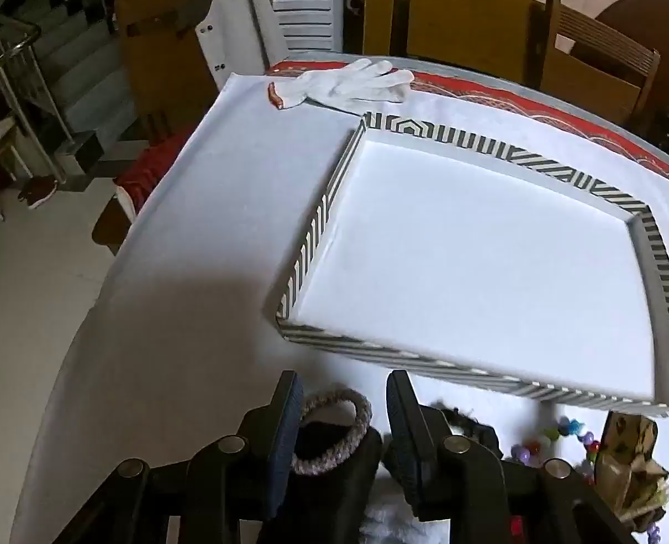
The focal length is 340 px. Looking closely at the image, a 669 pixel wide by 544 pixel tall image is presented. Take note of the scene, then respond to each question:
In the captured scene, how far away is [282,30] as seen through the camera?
84.9cm

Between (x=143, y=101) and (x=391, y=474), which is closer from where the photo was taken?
(x=391, y=474)

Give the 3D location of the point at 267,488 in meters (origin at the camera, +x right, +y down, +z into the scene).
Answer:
(-0.016, 0.049, 0.065)

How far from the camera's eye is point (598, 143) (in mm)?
372

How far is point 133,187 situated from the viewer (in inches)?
30.99

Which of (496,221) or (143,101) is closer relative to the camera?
(496,221)

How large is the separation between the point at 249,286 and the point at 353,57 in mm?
431

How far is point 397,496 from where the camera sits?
0.151 m

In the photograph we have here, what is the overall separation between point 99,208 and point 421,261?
5.741 ft

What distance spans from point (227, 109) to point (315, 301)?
0.998 feet

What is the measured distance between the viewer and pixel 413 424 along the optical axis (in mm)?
82

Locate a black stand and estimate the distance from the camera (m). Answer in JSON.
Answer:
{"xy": [315, 518], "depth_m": 0.131}

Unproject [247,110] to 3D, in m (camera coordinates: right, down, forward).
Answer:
(-0.109, -0.202, 0.380)

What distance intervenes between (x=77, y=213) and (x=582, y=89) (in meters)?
2.171

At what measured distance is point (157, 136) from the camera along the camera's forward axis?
0.940 meters

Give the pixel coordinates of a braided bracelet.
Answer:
[331, 433]

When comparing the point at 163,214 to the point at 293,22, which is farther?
the point at 293,22

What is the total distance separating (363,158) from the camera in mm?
314

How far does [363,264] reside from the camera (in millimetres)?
249
